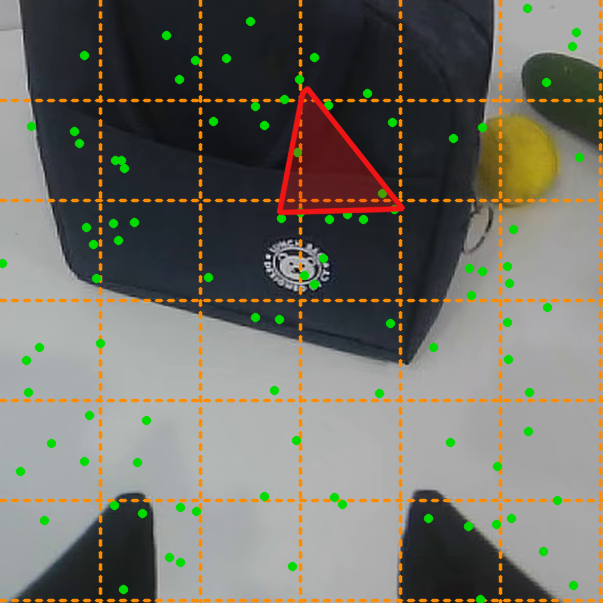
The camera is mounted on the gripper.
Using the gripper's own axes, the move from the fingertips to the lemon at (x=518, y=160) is 0.157 m right, 0.009 m up and 0.395 m forward.
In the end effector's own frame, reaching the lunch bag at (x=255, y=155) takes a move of 0.007 m left, 0.029 m up and 0.258 m forward.
